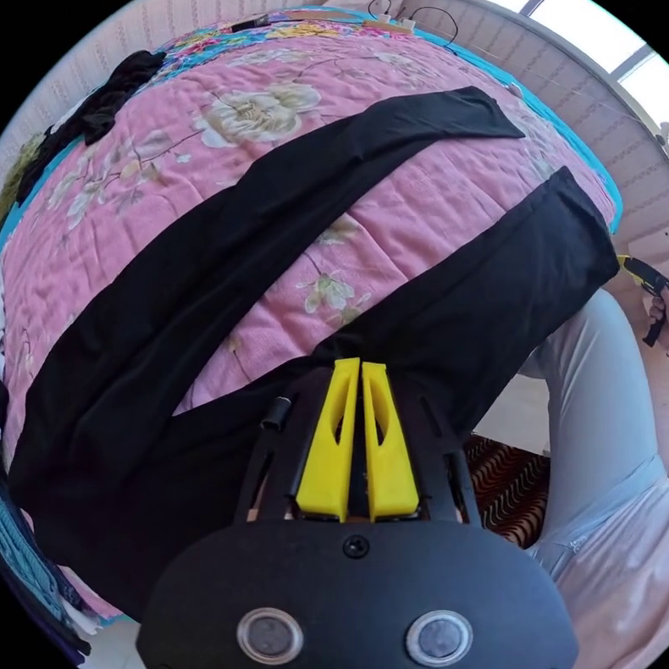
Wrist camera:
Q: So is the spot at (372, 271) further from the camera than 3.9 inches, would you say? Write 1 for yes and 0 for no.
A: 1
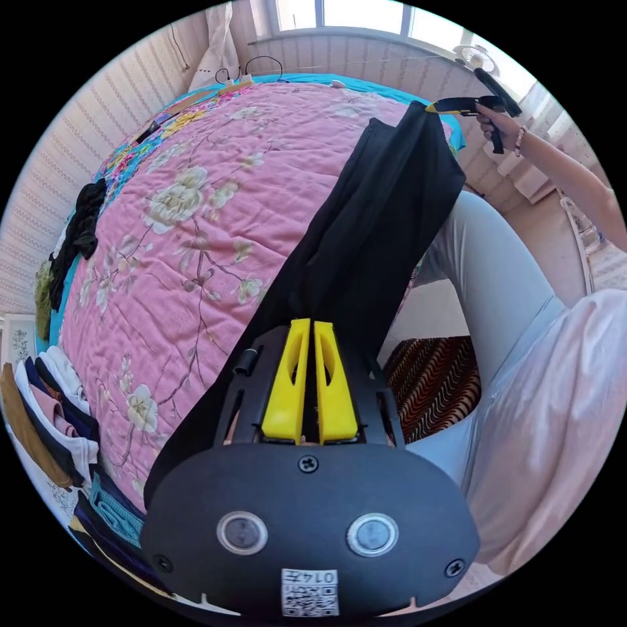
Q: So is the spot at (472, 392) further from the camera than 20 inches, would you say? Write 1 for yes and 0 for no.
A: 0
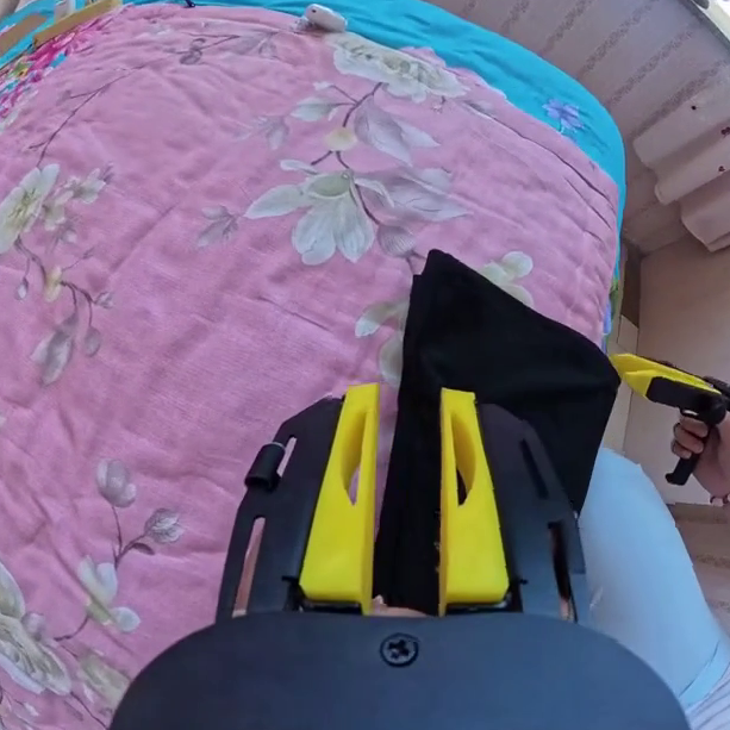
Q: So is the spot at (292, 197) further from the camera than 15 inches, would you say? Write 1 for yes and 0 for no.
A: 0
